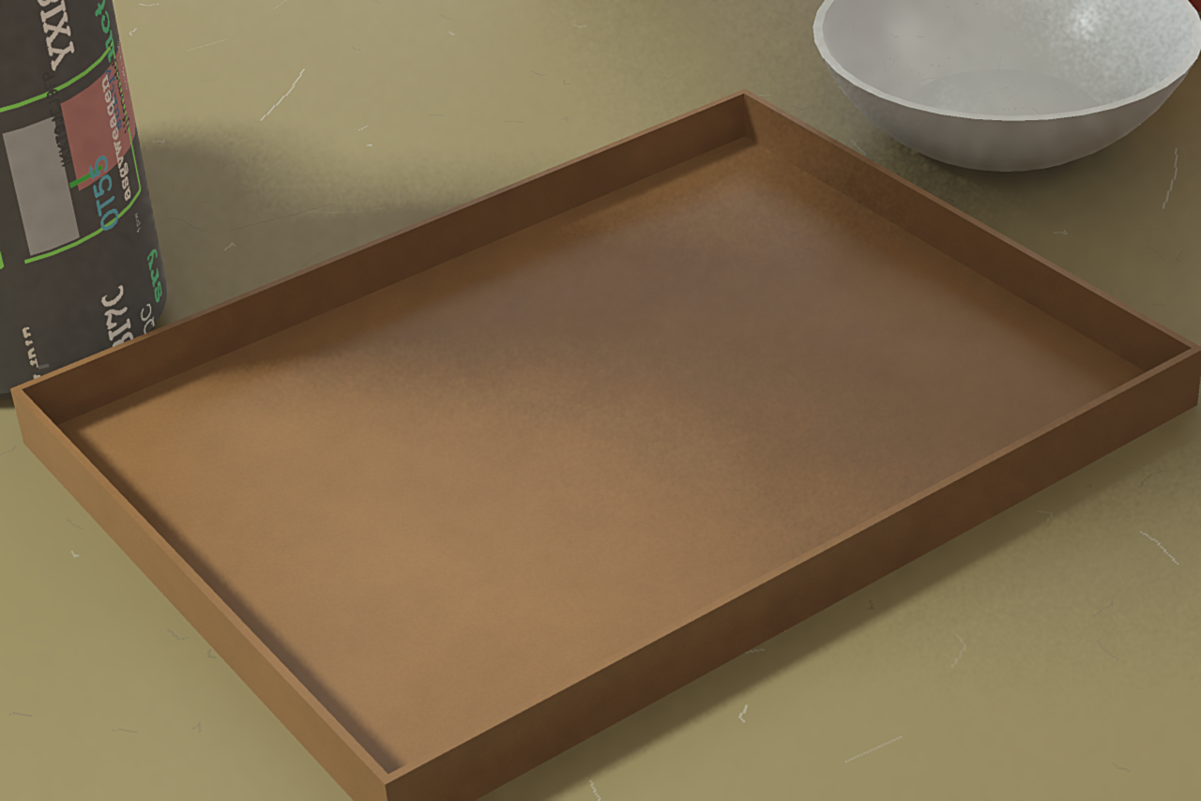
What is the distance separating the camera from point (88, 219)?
669 mm

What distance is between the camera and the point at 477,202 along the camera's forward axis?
0.732 metres

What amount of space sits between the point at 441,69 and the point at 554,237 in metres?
0.130

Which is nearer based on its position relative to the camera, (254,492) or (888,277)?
(254,492)

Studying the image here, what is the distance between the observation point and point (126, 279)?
2.264ft

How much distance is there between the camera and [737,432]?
2.148 feet

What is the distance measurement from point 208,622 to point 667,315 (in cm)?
18.2

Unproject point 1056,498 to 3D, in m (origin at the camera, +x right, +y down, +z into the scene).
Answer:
(0.121, 0.026, 0.628)

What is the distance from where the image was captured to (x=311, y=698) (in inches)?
21.74

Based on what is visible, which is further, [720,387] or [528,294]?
[528,294]

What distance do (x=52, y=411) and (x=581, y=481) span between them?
0.155 m

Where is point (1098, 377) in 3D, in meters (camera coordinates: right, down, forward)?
(0.141, -0.006, 0.667)

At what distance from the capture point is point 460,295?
71.9 centimetres

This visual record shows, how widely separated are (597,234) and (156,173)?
0.160 metres

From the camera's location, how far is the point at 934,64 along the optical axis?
0.814m

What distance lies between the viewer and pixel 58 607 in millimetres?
614

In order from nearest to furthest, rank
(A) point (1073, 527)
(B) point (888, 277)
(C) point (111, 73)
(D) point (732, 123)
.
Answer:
1. (A) point (1073, 527)
2. (C) point (111, 73)
3. (B) point (888, 277)
4. (D) point (732, 123)
